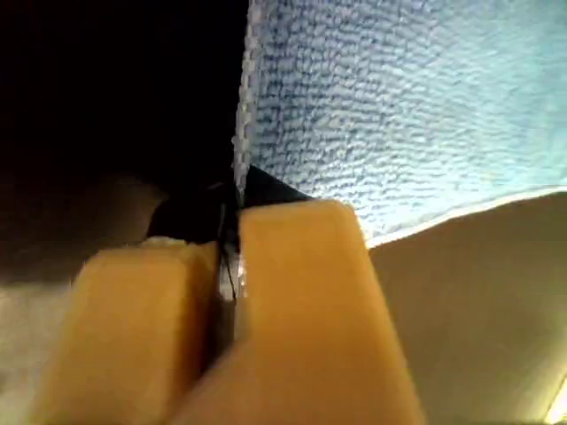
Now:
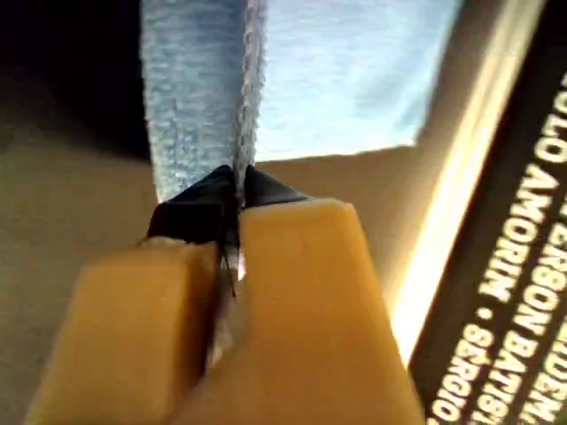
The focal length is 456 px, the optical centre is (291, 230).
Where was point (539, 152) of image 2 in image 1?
out of view
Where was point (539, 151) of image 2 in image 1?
out of view
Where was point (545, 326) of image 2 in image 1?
out of view
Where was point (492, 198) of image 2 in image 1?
out of view
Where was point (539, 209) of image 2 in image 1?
out of view
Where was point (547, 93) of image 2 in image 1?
out of view
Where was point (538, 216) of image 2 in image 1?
out of view
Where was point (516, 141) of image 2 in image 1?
out of view
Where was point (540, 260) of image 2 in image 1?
out of view
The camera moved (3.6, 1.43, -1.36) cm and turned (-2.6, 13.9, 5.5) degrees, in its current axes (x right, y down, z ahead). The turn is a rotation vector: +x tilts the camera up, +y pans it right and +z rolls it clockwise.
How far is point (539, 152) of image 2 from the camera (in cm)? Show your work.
Same point in image 1: out of view, so can't triangulate
Estimated depth ≈ 45.1 cm
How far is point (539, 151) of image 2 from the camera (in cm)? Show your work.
Same point in image 1: out of view, so can't triangulate
Estimated depth ≈ 45.1 cm
